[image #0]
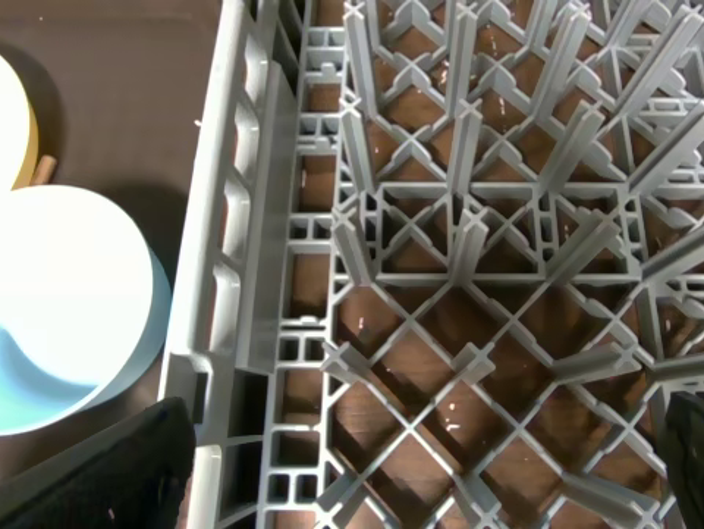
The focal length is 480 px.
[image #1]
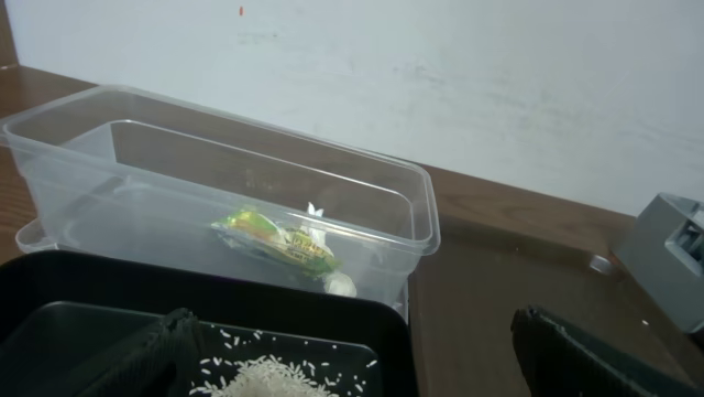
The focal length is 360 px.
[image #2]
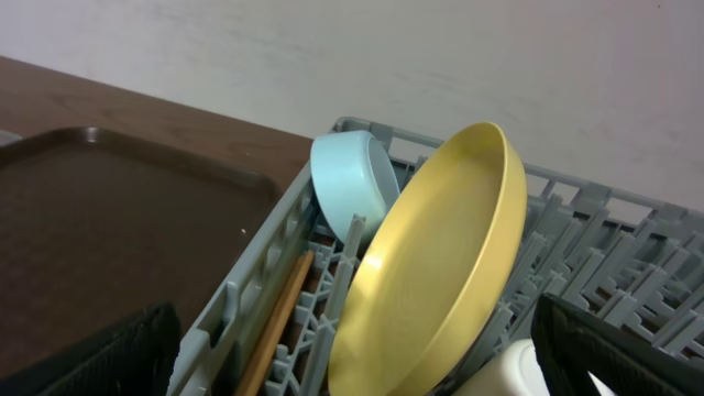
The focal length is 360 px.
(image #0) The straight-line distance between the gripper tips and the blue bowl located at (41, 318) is 0.270m.
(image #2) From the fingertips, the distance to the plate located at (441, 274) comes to 0.158m.
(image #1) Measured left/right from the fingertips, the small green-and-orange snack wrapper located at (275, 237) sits 0.055m to the left.
